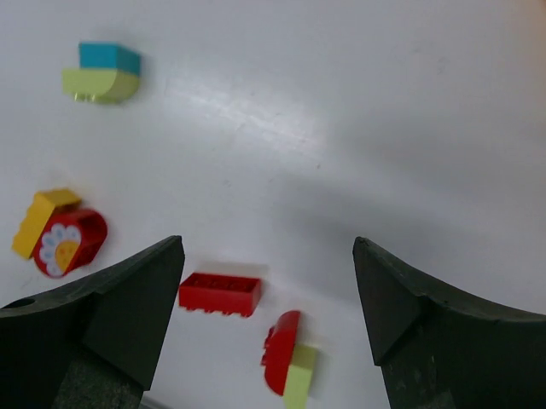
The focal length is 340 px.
Operator: Trimming the picture from its left side, which would disappear sooner: the red lego brick located at (x=211, y=293) or the joined teal brick located at (x=111, y=55)?
Robot: the joined teal brick
Operator: Suppose the red lego brick located at (x=211, y=293) is dragged straight away from the yellow stud brick located at (x=60, y=200). Which way does it move in the camera's view, left or right?
Robot: right
Operator: Working up from the photo's lower edge, would the joined teal brick located at (x=111, y=55) be met sooner than the yellow stud brick located at (x=60, y=200)?
Robot: no
Operator: If you pull the joined teal brick located at (x=111, y=55) toward the centre of the photo, on which side of it are you, right or left?
Robot: right
